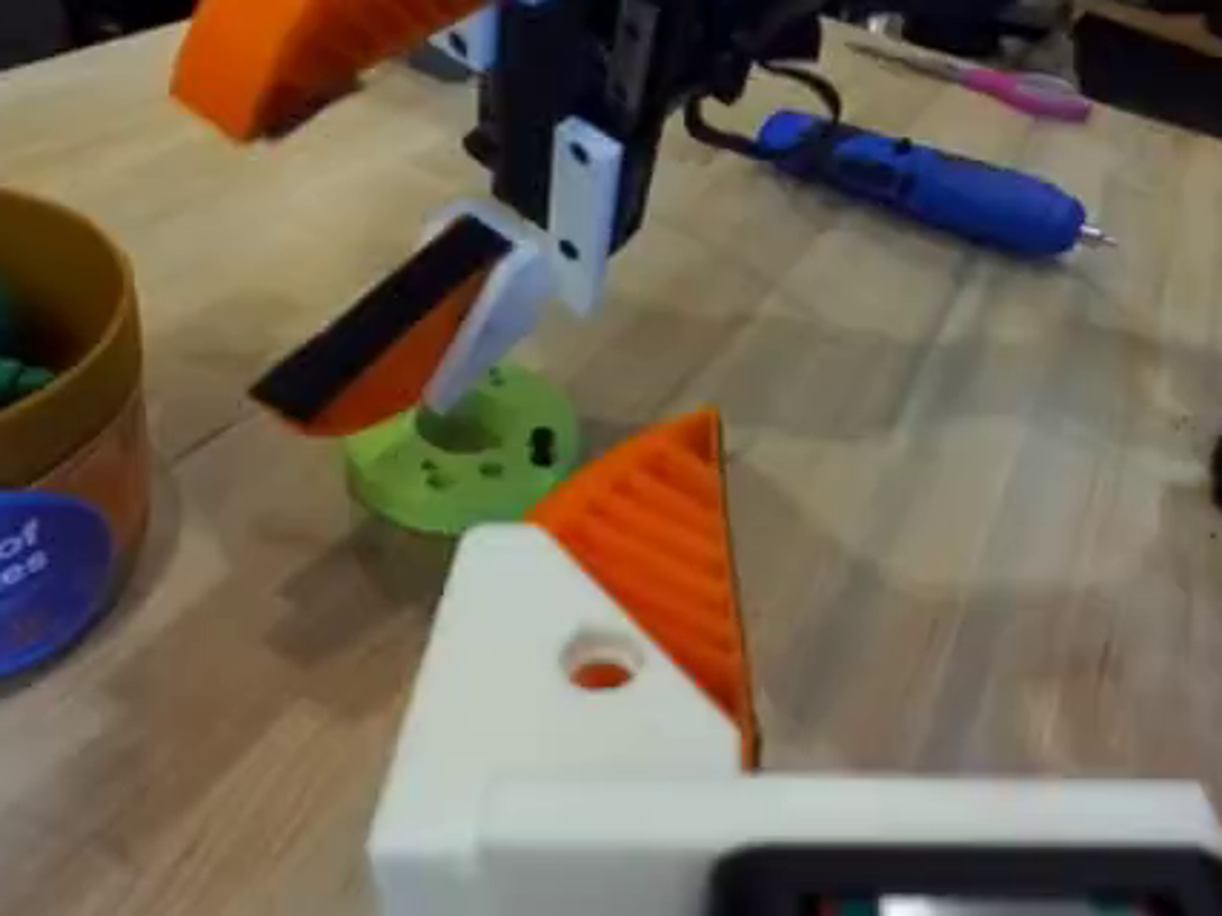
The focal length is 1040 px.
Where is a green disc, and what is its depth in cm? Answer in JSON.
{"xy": [450, 470], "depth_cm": 37.3}
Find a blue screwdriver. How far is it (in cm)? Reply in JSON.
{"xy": [980, 201], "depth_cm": 61.2}
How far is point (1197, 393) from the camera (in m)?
0.545
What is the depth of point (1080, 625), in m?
0.394
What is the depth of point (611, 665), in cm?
11.4
